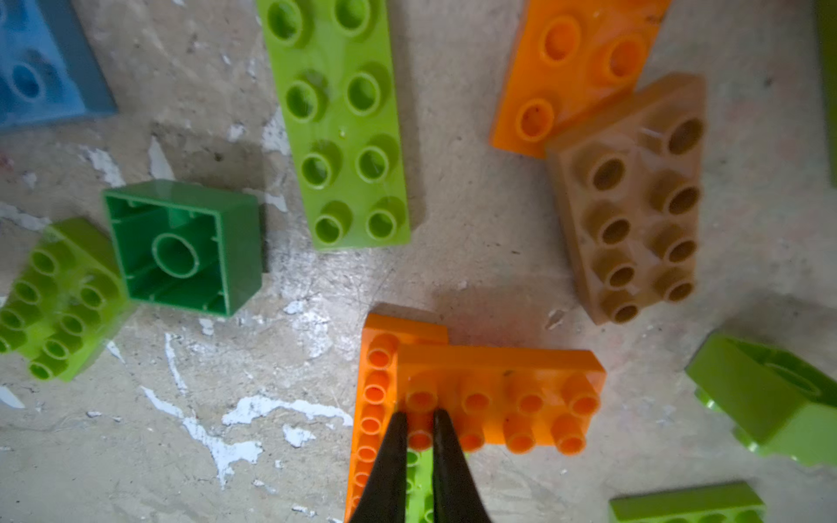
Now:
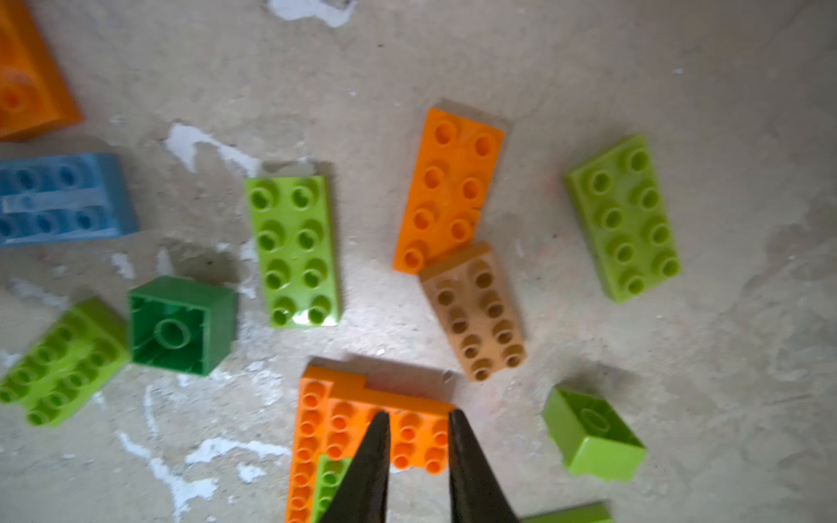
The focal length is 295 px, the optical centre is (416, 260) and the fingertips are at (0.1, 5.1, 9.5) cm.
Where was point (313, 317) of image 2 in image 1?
[375, 228]
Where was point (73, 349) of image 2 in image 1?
[62, 284]
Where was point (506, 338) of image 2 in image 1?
[685, 252]
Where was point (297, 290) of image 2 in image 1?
[350, 187]
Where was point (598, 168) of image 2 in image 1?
out of view
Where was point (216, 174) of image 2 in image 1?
[213, 4]
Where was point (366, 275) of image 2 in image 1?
[446, 167]
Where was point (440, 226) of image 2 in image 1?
[590, 54]
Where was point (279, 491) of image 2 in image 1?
[333, 457]
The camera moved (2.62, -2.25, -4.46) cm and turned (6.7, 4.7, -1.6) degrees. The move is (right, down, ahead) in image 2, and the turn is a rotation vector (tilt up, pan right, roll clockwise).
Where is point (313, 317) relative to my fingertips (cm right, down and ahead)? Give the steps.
Match in image 1: (375, 228)
Lens distortion: small, but non-square pixels can throw off triangulation
Depth by eye ≈ 13.1 cm
Right of the camera = (x - centre x) × depth / focal length = (313 - 416) × 13.1 / 295 = -4.6 cm
Down from the camera = (y - centre y) × depth / focal length = (317 - 260) × 13.1 / 295 = 2.5 cm
Offset = (right, down, depth) - fingertips = (-4.6, 2.5, 13.1) - (0.1, 5.1, 9.5) = (-4.7, -2.6, 3.6) cm
Between the fingers? no
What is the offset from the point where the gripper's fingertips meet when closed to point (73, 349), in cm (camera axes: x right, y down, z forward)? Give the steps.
Match in image 1: (62, 284)
Lens distortion: small
With the camera's turn undone = (62, 284) rotated by (-6.7, -4.7, 1.6) degrees = (-11, 312)
Shift in x = -11 - 73 = -84 px
Pixels from centre = -11 - 416 = -427 px
Depth = (focal length × move right - pixels from centre × move ahead) / shift = (295 × 2.62 - (-427) × (-4.46)) / (-84) = (772.9 - 1904.42) / (-84) = -1131.52 / (-84) = 13.5 cm
Right of the camera ≈ -15.8 cm
Down from the camera ≈ 3.8 cm
Offset = (right, down, depth) - fingertips = (-15.8, 3.8, 13.5) - (0.1, 5.1, 9.5) = (-15.9, -1.3, 4.0) cm
Between the fingers? no
